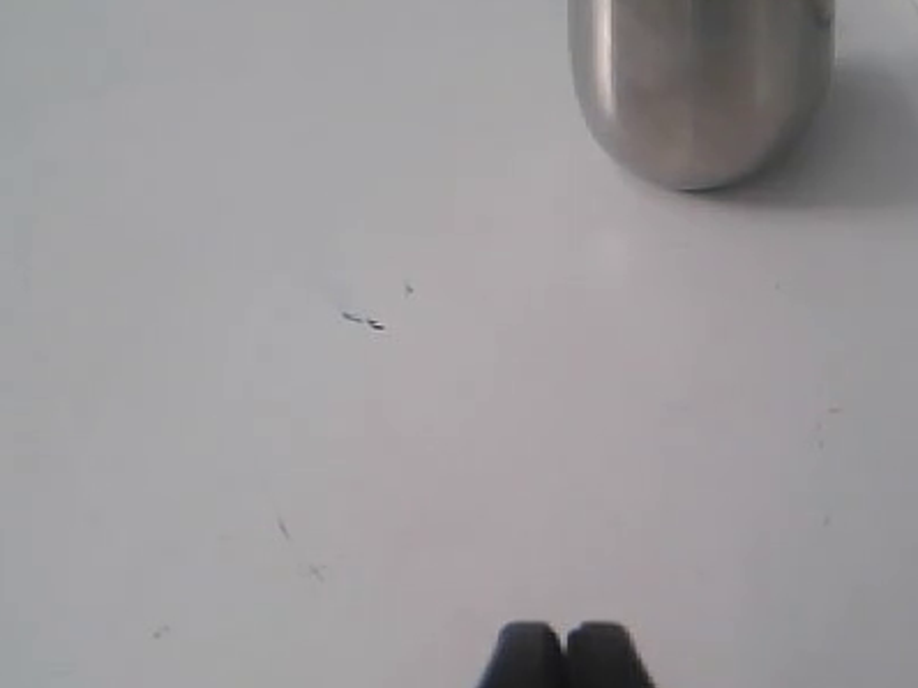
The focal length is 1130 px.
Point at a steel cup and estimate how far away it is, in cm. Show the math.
Pixel: (704, 45)
Edge pixels: (568, 46), (831, 46)
Size in the image = 831 - 568 = 263 px
True size: about 7.4 cm
Distance from the camera = focal length * true size / size in the image = 1130 * 7.4 / 263 = 31.8 cm
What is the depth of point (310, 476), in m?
0.283
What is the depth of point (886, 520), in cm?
25.8
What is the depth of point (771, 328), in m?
0.302
